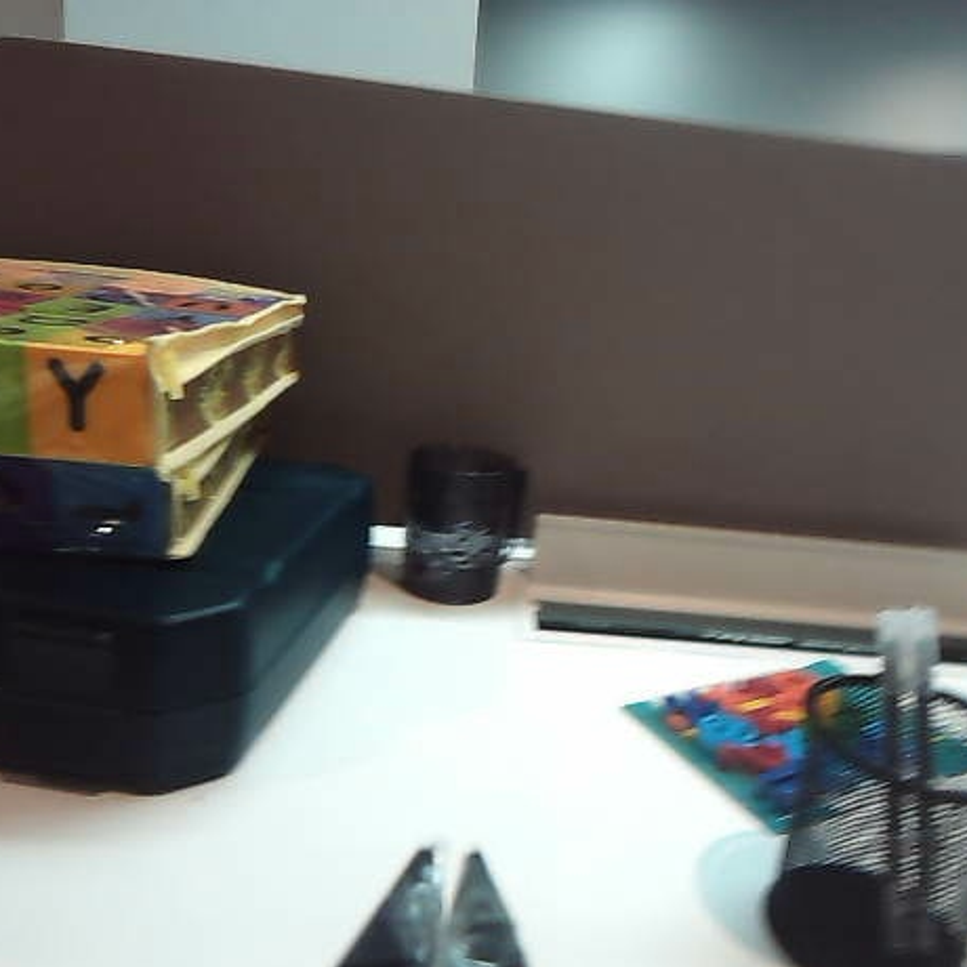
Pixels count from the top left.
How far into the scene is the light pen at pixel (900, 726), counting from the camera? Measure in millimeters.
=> The depth is 397 millimetres.
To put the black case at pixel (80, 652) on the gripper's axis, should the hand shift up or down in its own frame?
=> It's down in the gripper's frame.
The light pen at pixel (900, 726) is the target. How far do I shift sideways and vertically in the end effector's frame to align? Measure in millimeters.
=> The gripper should go 156 millimetres to the right and 192 millimetres down.
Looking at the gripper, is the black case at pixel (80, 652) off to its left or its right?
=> Hmm, left.
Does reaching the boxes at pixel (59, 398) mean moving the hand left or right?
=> The answer is left.
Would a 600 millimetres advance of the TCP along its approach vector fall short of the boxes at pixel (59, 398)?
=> No.
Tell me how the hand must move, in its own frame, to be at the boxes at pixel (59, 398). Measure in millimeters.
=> In the end effector's frame, the offset from the fingertips to the boxes at pixel (59, 398) is 200 millimetres to the left, 79 millimetres down and 316 millimetres forward.
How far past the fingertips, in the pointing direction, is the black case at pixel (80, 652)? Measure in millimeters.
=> 264 millimetres from the fingertips.
